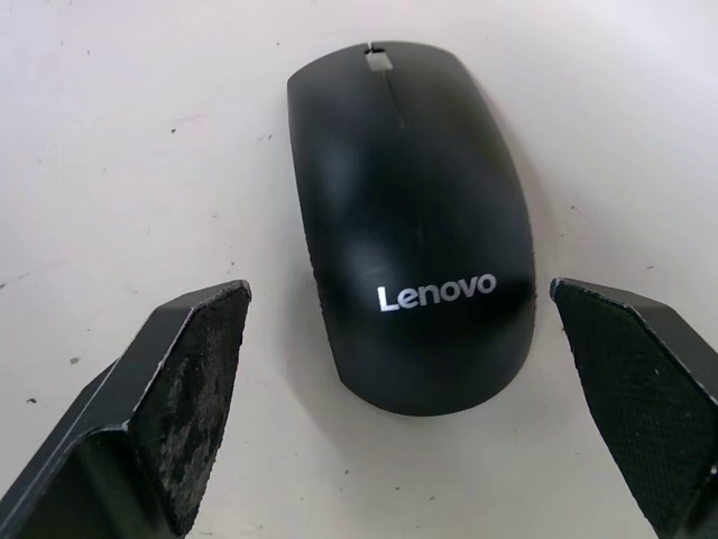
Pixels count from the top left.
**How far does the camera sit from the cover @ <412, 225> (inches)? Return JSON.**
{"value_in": 3.9}

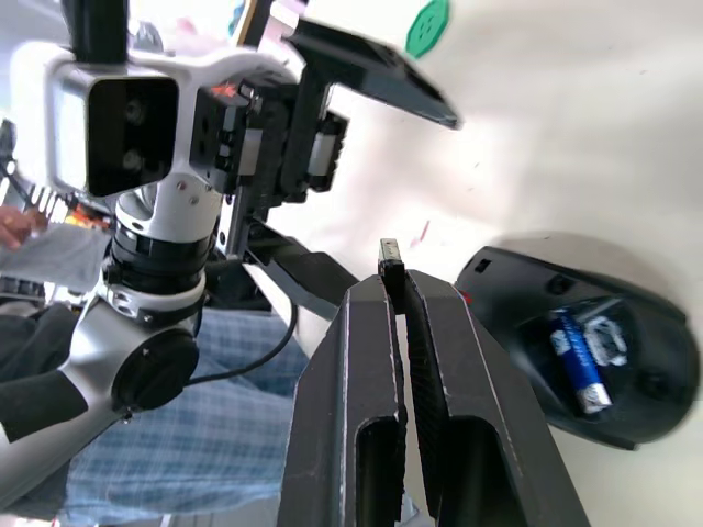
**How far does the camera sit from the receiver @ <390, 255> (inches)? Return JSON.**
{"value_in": 4.0}

